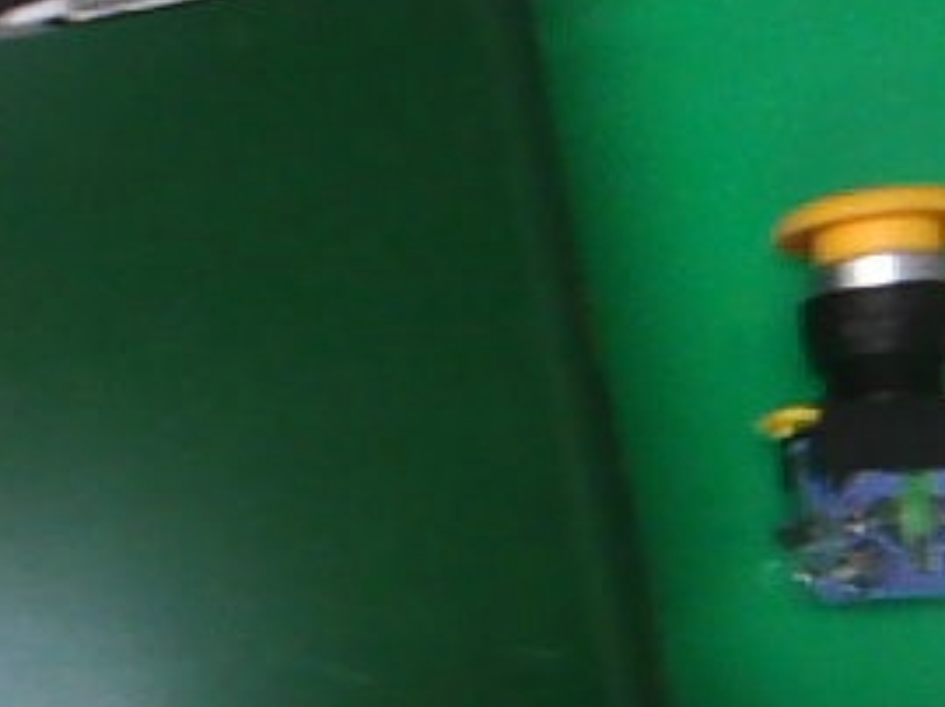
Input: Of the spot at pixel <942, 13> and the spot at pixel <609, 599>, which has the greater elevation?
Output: the spot at pixel <609, 599>
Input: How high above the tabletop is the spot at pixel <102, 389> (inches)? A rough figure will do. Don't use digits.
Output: three inches
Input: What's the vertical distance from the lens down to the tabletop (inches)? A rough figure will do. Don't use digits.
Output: thirteen inches
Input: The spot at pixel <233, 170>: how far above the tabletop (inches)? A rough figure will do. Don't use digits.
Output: three inches
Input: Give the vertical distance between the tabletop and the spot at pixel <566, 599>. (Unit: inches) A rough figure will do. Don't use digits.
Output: three inches
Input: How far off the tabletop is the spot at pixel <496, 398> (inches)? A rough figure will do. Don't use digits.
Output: three inches
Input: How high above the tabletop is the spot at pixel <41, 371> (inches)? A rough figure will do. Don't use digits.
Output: three inches
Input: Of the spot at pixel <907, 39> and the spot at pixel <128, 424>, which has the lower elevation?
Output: the spot at pixel <907, 39>
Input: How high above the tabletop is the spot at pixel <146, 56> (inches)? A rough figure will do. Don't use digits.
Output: three inches
